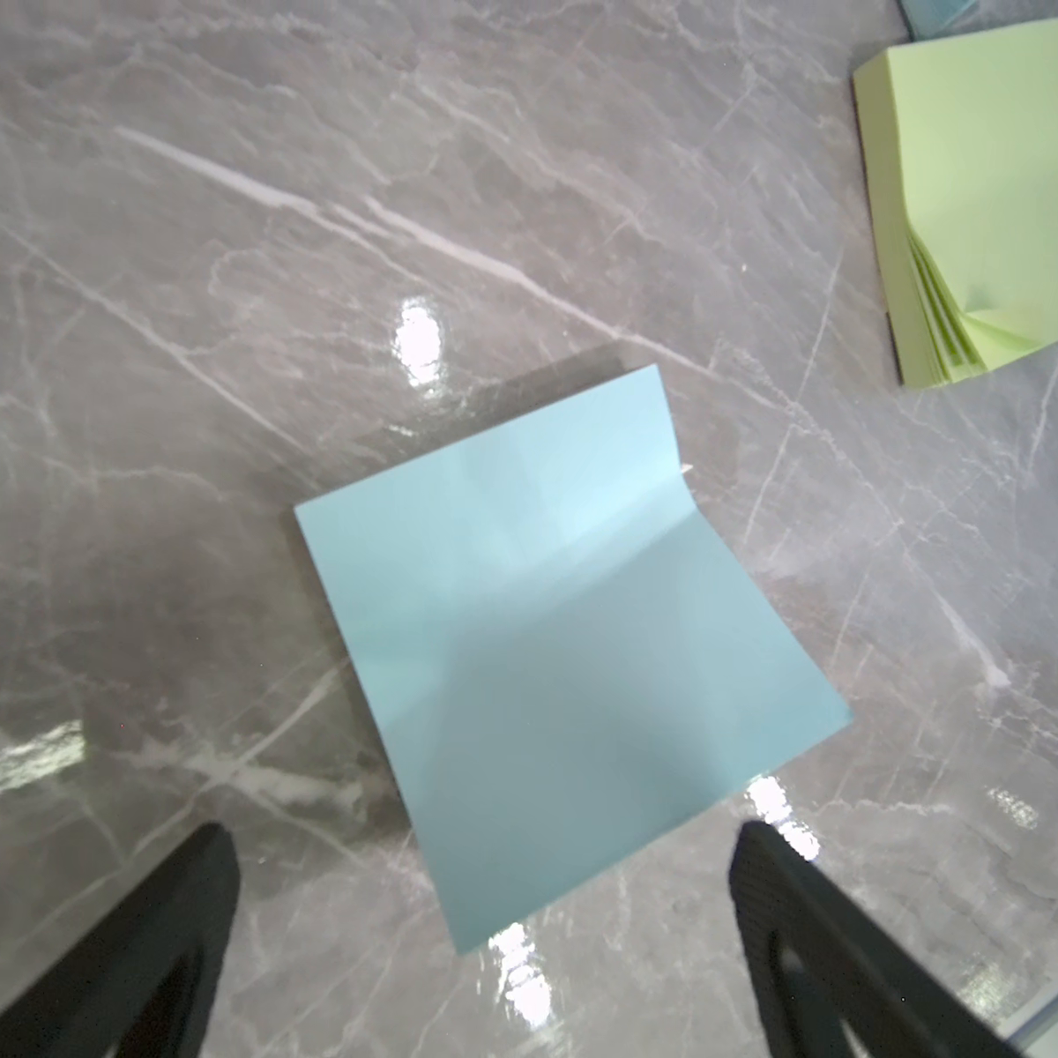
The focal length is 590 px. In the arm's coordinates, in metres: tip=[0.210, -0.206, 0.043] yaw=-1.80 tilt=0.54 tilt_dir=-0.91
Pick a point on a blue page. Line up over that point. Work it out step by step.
Blue page: pixel (510, 714)
Spot straight below the gripper: (486, 849)
Gap right in the picture ≈ 0.008 m
Gap up in the picture ≈ 0.016 m
Picture right, in the arm's axes = (cos(yaw), sin(yaw)) = (cos(-1.80), sin(-1.80)) = (-0.227, -0.974)
Picture up, in the arm's axes = (-sin(yaw), cos(yaw)) = (0.974, -0.227)
Move = gap right × picture right + gap up × picture up = 0.008 × (-0.227, -0.974) + 0.016 × (0.974, -0.227) = (0.014, -0.011) m
Goal = tip + move = (0.210, -0.206) + (0.014, -0.011) = (0.224, -0.217) m
Distance to move = √(0.014² + (-0.011)²) = 0.018 m
Lined up already (within 0.02 m)? 0.018 < 0.02, so yes
